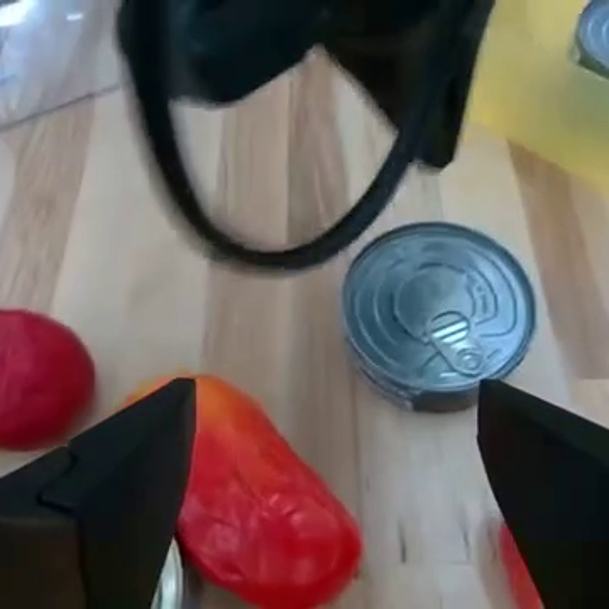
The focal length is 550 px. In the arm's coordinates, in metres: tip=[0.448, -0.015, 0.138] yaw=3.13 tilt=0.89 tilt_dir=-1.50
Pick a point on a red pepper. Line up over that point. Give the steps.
Red pepper: at (271, 542)
Going straight down, the gripper lands at: (343, 506)
Error right in the image: about -0.025 m
Error up in the image: about -0.013 m
Image right, in the arm's axes = (cos(yaw), sin(yaw)) = (cos(3.13), sin(3.13)) = (-1.000, 0.012)
Image up, in the arm's axes = (-sin(yaw), cos(yaw)) = (-0.012, -1.000)
Move = error right * image right + error up * image up = -0.025 * (-1.000, 0.012) + (-0.013) * (-0.012, -1.000) = (0.025, 0.013) m
New position = tip + move = (0.448, -0.015) + (0.025, 0.013) = (0.473, -0.002) m
Distance to move = sqrt(0.025^2 + 0.013^2) = 0.028 m
Lined up before the move (within 0.02 m)? 0.028 >= 0.02, so no
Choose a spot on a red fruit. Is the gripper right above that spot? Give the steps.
Red fruit: at (16, 378)
Going straight down, the gripper lands at: (343, 506)
Error right in the image: about -0.134 m
Error up in the image: about 0.049 m
Image right, in the arm's axes = (cos(yaw), sin(yaw)) = (cos(3.13), sin(3.13)) = (-1.000, 0.012)
Image up, in the arm's axes = (-sin(yaw), cos(yaw)) = (-0.012, -1.000)
Move = error right * image right + error up * image up = -0.134 * (-1.000, 0.012) + 0.049 * (-0.012, -1.000) = (0.133, -0.051) m
New position = tip + move = (0.448, -0.015) + (0.133, -0.051) = (0.581, -0.066) m
Distance to move = sqrt(0.133^2 + (-0.051)^2) = 0.142 m
Lined up (within 0.02 m)? 0.142 >= 0.02, so no
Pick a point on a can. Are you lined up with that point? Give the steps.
Can: at (437, 298)
Going straight down, the gripper lands at: (343, 506)
Error right in the image: about 0.045 m
Error up in the image: about 0.090 m
Image right, in the arm's axes = (cos(yaw), sin(yaw)) = (cos(3.13), sin(3.13)) = (-1.000, 0.012)
Image up, in the arm's axes = (-sin(yaw), cos(yaw)) = (-0.012, -1.000)
Move = error right * image right + error up * image up = 0.045 * (-1.000, 0.012) + 0.090 * (-0.012, -1.000) = (-0.046, -0.089) m
New position = tip + move = (0.448, -0.015) + (-0.046, -0.089) = (0.402, -0.104) m
Distance to move = sqrt((-0.046)^2 + (-0.089)^2) = 0.100 m
Lined up (within 0.02 m)? 0.100 >= 0.02, so no
